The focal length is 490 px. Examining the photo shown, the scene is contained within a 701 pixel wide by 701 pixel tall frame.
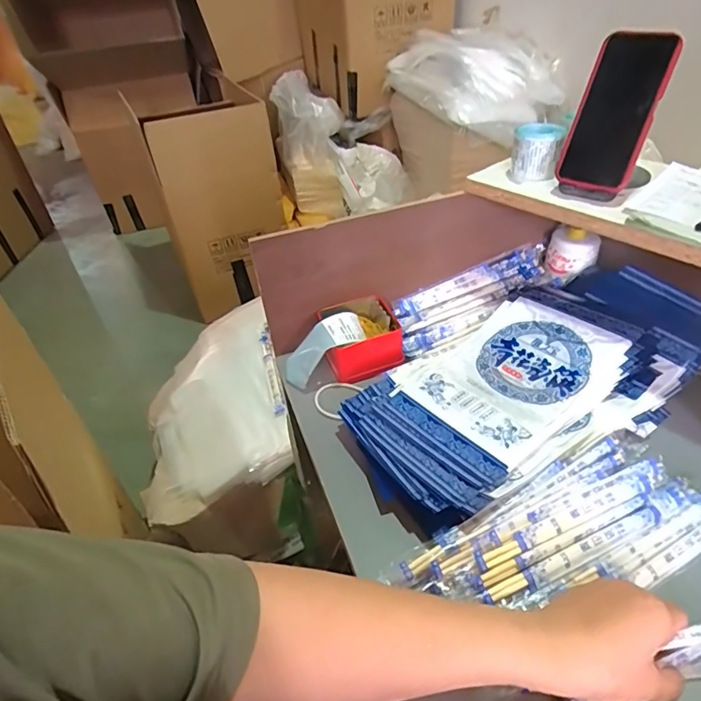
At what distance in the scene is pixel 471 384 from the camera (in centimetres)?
55.9

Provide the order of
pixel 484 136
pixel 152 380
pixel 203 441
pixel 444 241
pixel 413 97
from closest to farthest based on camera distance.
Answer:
pixel 444 241
pixel 203 441
pixel 484 136
pixel 413 97
pixel 152 380

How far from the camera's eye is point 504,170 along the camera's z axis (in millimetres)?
648

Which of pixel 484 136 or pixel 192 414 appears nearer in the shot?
pixel 192 414

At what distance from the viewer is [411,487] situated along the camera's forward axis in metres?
0.462

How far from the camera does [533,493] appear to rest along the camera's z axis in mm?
452

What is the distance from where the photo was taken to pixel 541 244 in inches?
28.97

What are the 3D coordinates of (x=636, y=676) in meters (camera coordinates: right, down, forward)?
(0.184, 0.209, 0.314)

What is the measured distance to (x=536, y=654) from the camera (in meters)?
0.312

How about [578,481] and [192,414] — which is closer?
[578,481]

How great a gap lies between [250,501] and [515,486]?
54.2 cm

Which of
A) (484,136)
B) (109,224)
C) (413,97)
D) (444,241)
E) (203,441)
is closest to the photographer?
(444,241)

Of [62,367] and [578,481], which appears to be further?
[62,367]

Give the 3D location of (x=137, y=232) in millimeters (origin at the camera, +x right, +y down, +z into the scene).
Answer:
(-1081, -601, 2471)

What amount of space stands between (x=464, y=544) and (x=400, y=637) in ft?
0.423

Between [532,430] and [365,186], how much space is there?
1.045 metres

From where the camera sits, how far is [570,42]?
3.710 feet

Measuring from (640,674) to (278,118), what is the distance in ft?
6.309

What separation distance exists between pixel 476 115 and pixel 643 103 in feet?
2.424

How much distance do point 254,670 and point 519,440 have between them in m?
0.310

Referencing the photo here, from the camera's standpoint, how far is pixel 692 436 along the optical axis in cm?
53.2

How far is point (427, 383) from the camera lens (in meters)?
0.558

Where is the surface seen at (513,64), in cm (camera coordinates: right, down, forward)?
(39.3, -68.9, 114.4)
